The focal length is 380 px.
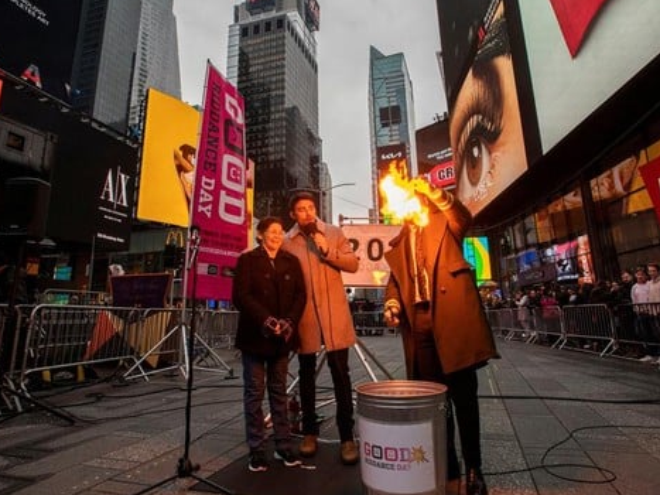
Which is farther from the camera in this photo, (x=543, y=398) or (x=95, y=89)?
(x=95, y=89)

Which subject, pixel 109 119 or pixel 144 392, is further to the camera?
pixel 109 119

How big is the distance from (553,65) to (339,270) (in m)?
15.6

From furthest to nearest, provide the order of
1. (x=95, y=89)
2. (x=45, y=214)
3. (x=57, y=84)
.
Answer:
(x=95, y=89), (x=57, y=84), (x=45, y=214)

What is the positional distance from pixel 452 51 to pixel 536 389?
30.9 meters

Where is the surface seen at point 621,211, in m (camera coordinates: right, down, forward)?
(11.28, -1.39, 14.17)

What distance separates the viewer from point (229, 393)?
5.78 meters

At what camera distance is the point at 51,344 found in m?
6.19

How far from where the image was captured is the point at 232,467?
291 cm

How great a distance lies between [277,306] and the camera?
3210 mm

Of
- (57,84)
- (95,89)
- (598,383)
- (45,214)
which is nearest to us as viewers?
(45,214)

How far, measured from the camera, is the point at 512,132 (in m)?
18.7

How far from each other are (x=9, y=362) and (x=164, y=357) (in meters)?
3.22

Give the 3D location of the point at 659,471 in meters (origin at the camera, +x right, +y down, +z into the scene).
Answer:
(2.22, 1.51, 2.45)

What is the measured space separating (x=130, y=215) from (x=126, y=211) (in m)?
0.37

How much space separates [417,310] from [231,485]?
1.69m

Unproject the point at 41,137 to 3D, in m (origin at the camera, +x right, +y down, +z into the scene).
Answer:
(-4.15, -1.58, 5.76)

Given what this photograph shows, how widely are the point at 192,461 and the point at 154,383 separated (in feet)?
13.8

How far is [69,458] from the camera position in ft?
10.4

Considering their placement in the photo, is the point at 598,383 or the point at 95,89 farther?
the point at 95,89

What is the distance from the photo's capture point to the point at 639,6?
9.73 meters

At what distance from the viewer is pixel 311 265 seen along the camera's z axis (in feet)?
11.3

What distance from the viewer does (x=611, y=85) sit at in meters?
11.1
